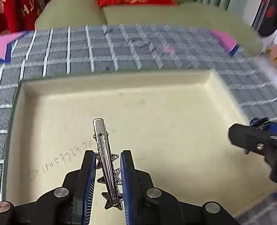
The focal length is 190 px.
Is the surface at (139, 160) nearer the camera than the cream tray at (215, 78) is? yes
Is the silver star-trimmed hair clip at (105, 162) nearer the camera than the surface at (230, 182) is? yes
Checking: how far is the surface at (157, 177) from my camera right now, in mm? The surface at (157, 177) sits about 195 mm away.
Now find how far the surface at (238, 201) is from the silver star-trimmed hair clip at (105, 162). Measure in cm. approx 17.8 cm
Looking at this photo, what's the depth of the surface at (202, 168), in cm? Around 21.0 cm.
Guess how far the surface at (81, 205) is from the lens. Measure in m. The surface at (81, 205) sits about 0.066 m away.
